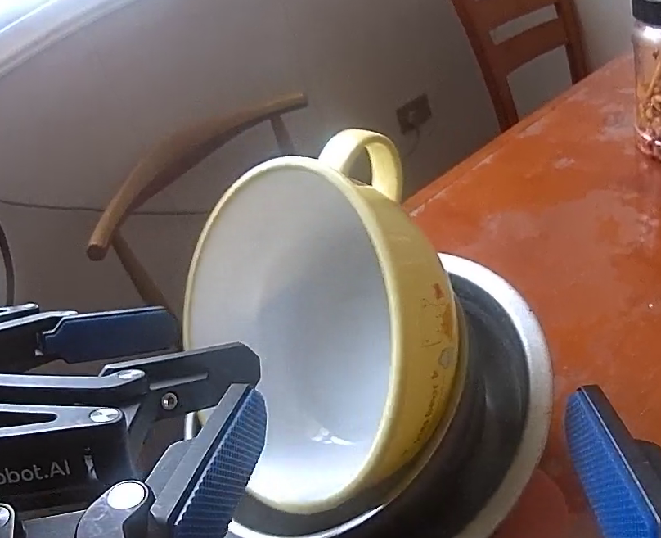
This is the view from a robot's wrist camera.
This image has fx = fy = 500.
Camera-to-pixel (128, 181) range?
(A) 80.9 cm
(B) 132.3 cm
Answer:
(A)
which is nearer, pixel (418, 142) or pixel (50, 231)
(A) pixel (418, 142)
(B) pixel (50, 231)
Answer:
(B)
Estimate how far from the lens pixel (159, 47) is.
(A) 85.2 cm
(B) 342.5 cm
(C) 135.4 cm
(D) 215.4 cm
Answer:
(A)
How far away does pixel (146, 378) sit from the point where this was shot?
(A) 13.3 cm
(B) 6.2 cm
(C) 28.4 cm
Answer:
(A)
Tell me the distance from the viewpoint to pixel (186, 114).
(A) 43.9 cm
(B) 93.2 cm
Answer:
(B)
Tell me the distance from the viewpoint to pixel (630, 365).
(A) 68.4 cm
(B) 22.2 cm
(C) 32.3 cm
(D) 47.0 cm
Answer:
(B)
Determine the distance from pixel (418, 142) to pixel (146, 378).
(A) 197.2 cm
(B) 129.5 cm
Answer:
(B)
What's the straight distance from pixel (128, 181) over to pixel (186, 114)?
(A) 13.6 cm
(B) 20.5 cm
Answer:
(B)
